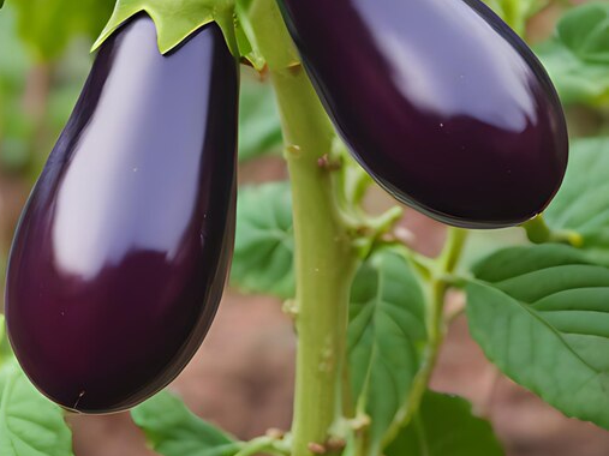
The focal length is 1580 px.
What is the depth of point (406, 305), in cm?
78.7
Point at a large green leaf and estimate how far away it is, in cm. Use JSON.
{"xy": [384, 342], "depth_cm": 77.1}
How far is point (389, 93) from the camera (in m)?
0.506
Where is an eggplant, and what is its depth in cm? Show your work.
Pixel: (129, 223)
Endpoints: (75, 411), (193, 33)
Size in pixels = sqrt((193 - 75)^2 + (411 - 33)^2) = 396 px
Real size: about 13.0 cm
Distance = focal length * real size / size in pixels = 1580 * 13.0 / 396 = 51.9 cm
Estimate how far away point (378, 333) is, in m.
0.773
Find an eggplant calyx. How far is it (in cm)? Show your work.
Pixel: (177, 1)
Endpoints: (115, 3), (234, 3)
Size in pixels = 234 - 115 = 119 px
Real size: about 4.1 cm
Distance = focal length * real size / size in pixels = 1580 * 4.1 / 119 = 54.4 cm
